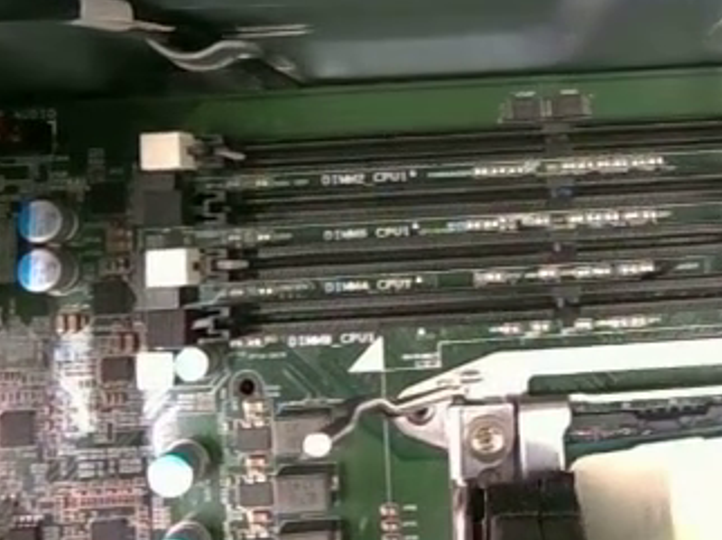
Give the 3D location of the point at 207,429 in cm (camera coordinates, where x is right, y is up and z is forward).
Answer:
(-2.8, -2.9, 17.5)

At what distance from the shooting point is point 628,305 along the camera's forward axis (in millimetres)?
166

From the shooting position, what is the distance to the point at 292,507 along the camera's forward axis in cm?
16.7

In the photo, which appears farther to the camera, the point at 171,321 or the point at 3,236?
the point at 3,236

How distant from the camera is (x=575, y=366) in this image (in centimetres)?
16.7

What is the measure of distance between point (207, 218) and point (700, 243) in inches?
3.60

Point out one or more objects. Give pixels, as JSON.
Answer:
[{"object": "thin wire lever", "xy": [355, 417]}]

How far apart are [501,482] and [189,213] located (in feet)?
0.241

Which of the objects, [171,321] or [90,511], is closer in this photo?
[171,321]

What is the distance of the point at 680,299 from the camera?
0.164 metres

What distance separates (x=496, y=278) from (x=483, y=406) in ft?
0.078

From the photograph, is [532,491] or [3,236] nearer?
[532,491]

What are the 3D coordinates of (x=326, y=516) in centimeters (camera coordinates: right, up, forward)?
(-0.6, -4.5, 17.2)

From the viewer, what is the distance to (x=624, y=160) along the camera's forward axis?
16.5 cm

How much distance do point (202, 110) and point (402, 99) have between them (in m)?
0.038

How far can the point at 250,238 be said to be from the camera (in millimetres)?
170

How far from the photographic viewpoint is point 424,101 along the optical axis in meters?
0.170

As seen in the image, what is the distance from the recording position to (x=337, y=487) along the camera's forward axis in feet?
0.567
